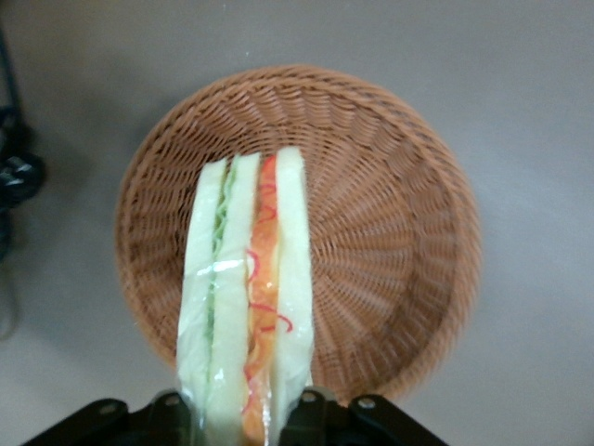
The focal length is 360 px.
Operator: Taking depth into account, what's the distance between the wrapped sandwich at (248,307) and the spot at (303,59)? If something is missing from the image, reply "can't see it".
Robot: Around 25.1cm, point to point.
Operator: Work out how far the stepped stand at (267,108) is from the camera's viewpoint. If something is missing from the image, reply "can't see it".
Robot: can't see it
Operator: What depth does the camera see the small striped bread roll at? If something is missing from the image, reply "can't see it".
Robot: can't see it
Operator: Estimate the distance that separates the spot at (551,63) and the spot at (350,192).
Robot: My estimate is 18.6cm.
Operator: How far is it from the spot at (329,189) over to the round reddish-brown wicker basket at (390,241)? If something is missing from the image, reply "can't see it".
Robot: It comes to 6.9cm.
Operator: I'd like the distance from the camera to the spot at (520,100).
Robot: Close to 28.9cm.
